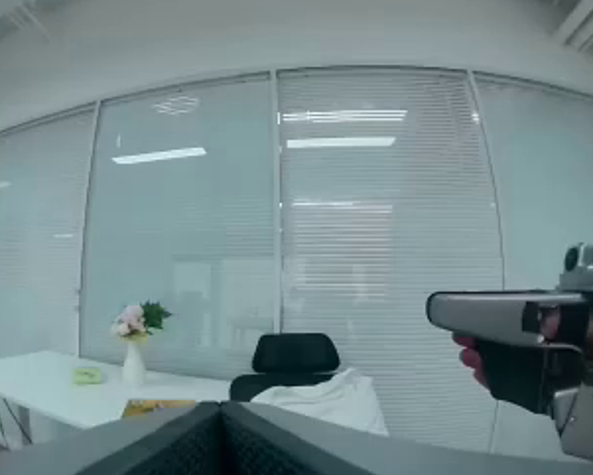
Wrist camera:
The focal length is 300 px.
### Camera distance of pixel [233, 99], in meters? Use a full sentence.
Pixel [233, 99] sits 1.473 meters from the camera.

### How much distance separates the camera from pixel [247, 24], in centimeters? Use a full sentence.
In this image, the depth of pixel [247, 24] is roughly 155.1 centimeters.

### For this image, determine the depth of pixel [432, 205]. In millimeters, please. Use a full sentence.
Pixel [432, 205] is at a depth of 1375 millimeters.

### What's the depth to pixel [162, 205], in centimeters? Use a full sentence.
Measured from the camera, pixel [162, 205] is 137.4 centimeters away.

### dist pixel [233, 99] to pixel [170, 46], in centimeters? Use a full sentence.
As the crow flies, pixel [233, 99] to pixel [170, 46] is 60.9 centimeters.

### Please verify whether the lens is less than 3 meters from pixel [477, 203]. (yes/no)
Yes.

